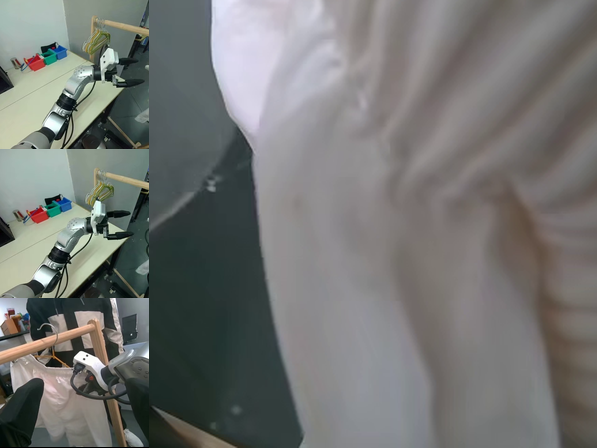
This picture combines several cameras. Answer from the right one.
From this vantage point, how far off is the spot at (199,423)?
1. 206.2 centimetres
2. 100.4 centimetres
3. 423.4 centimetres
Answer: 2
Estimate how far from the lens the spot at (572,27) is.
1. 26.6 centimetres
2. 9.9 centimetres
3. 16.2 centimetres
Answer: 2
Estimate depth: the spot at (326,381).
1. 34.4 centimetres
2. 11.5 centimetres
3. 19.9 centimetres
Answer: 2
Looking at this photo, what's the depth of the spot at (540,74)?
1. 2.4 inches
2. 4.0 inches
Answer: 2
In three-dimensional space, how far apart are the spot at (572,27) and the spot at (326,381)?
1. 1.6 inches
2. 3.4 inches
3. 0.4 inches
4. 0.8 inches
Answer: 2
